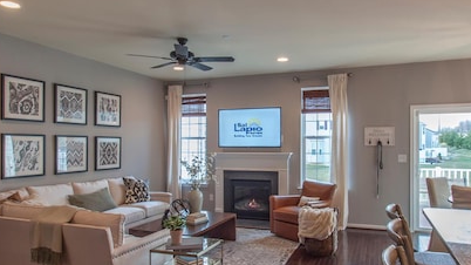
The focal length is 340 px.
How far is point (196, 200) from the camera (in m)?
4.684
